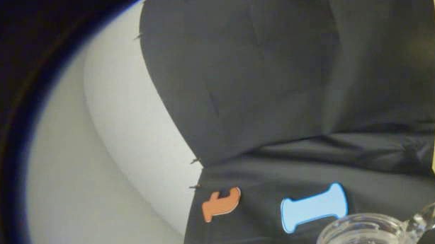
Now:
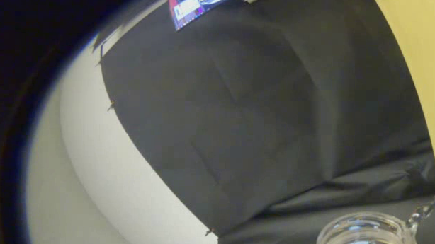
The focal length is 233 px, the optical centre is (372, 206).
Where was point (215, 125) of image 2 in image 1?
[230, 61]
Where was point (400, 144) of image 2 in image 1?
[405, 119]
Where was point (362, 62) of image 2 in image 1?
[398, 32]
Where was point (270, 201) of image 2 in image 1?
[263, 141]
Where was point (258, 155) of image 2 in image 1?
[264, 98]
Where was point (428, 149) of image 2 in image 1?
[430, 132]
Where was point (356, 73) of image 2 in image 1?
[388, 40]
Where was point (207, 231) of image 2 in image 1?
[194, 160]
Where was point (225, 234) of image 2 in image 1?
[210, 165]
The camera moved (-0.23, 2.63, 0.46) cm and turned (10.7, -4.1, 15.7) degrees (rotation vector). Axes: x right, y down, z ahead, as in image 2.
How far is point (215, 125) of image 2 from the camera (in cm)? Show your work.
In image 1: (230, 61)
Lens distortion: too large to triangulate
Depth by eye ~ 85.6 cm
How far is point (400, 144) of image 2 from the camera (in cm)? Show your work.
In image 1: (405, 119)
Lens distortion: too large to triangulate
Depth by eye ~ 114.9 cm
